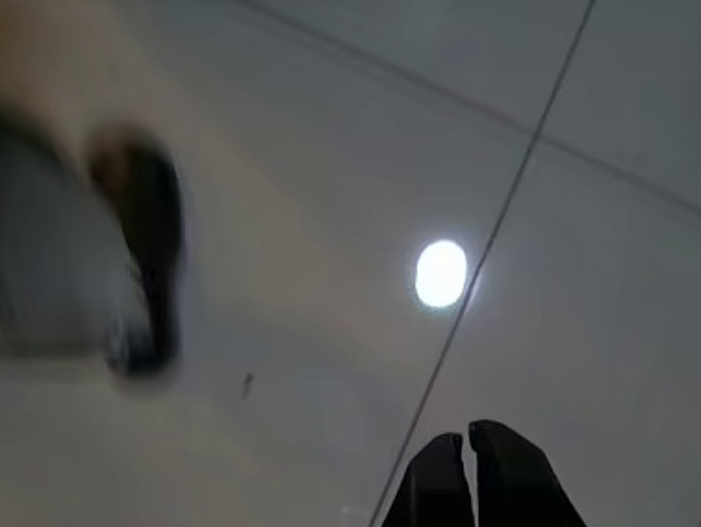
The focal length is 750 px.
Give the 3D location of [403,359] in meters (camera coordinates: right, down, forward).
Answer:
(0.046, 0.082, 0.637)

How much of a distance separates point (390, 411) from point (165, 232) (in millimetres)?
240

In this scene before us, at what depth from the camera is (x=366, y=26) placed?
575mm

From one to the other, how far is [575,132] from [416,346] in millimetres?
220

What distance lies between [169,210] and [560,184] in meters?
0.312

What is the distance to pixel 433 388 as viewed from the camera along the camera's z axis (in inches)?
25.30

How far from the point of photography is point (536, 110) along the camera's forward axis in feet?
1.978

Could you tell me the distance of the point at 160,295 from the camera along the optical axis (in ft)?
1.965

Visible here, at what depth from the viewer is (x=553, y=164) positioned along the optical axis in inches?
24.15

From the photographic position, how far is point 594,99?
608 mm

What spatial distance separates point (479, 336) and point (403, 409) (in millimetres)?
91

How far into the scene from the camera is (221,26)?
565 mm

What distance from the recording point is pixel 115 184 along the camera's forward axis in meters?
0.568

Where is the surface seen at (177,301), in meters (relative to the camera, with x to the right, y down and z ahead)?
(-0.137, 0.031, 0.607)

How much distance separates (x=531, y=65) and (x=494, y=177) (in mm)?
91

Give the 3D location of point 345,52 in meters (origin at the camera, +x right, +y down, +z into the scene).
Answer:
(-0.003, -0.157, 0.577)

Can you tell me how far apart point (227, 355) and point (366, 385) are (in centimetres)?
11.9

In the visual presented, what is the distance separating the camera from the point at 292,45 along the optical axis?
0.572 metres
